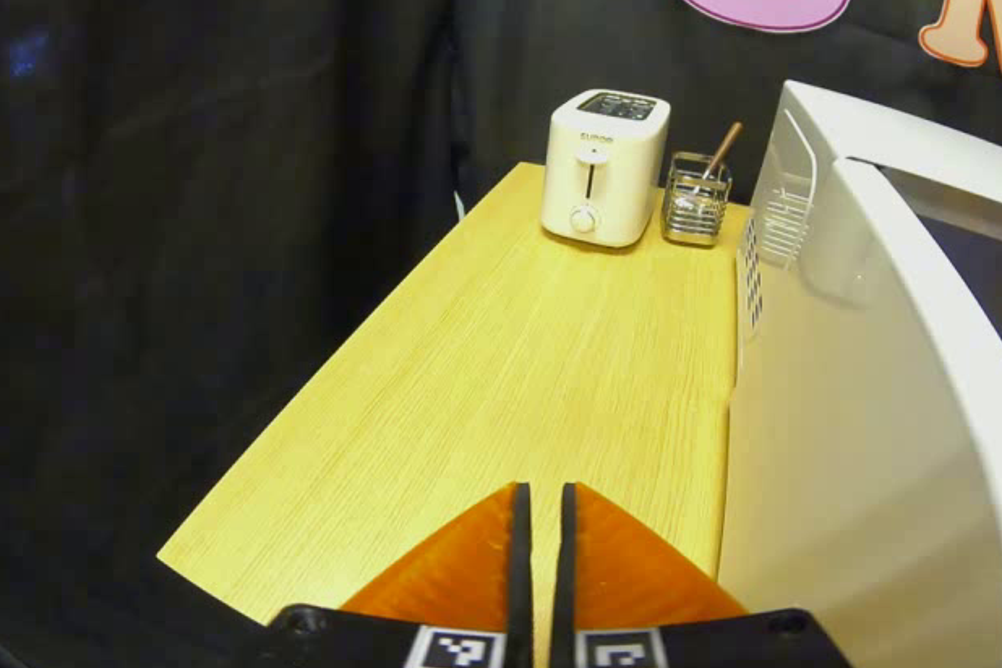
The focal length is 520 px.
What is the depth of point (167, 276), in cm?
36.3
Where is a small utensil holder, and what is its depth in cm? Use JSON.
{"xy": [694, 195], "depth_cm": 60.9}
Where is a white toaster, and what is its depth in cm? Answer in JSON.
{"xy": [608, 125], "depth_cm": 52.3}
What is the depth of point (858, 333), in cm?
19.6
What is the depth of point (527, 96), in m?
0.77
